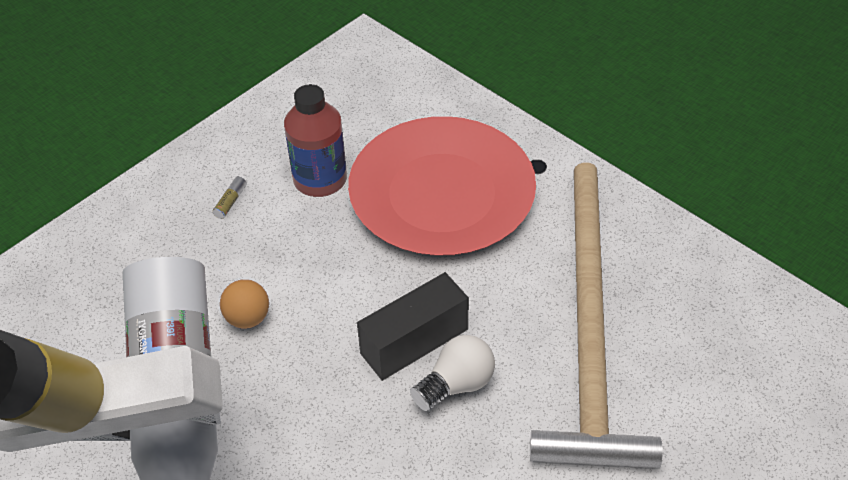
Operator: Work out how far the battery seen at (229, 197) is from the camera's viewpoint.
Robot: The depth at the battery seen at (229, 197) is 1.119m.
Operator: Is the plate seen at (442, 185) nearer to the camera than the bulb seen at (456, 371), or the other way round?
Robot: From the camera's viewpoint, the closer of the bulb seen at (456, 371) and the plate seen at (442, 185) is the bulb.
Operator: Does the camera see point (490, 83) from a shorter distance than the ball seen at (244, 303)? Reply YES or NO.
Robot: NO
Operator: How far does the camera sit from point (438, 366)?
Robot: Point (438, 366) appears at a camera distance of 0.954m.
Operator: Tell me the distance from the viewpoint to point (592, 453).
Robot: From the look of it, point (592, 453) is 0.914m from the camera.
